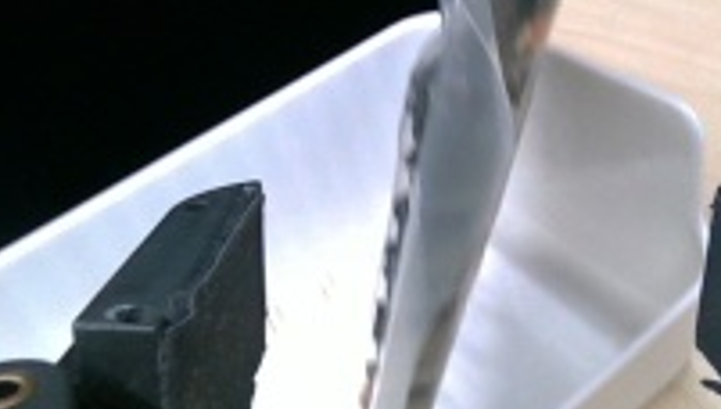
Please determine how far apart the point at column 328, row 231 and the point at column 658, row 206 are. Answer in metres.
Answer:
0.131m
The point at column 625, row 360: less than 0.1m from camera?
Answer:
No
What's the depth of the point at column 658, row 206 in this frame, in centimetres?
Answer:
24.9cm
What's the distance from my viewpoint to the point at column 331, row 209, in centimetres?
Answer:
31.7cm
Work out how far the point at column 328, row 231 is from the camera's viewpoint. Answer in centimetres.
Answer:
32.0cm
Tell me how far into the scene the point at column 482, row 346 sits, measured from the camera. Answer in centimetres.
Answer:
29.3cm
